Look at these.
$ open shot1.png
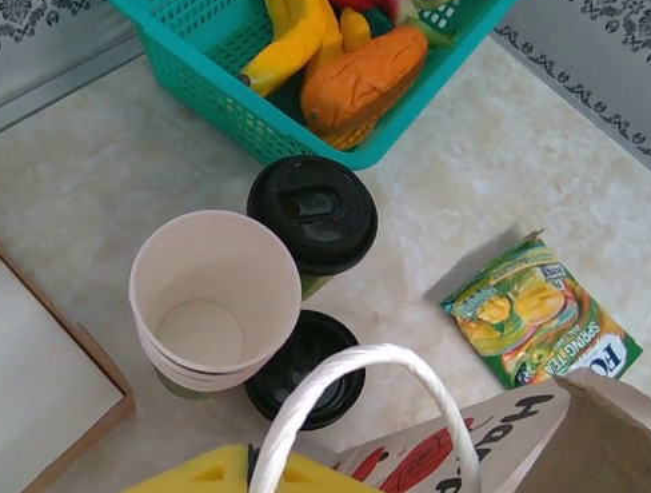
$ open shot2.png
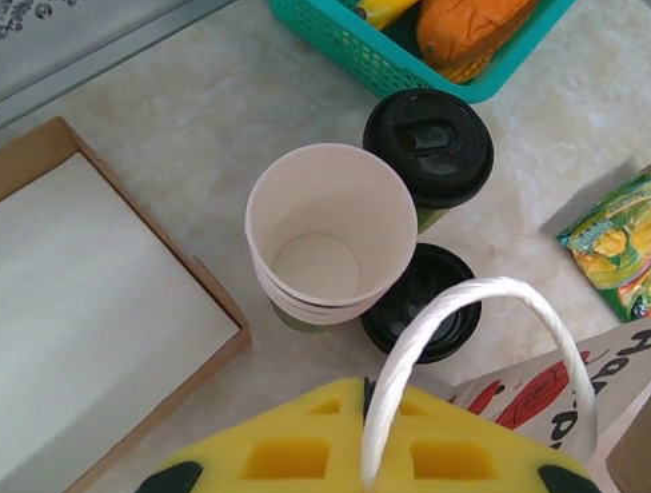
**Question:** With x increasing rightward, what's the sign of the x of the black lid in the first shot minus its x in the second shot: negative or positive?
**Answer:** negative

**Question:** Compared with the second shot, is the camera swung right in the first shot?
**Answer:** yes

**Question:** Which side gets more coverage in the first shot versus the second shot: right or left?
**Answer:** right

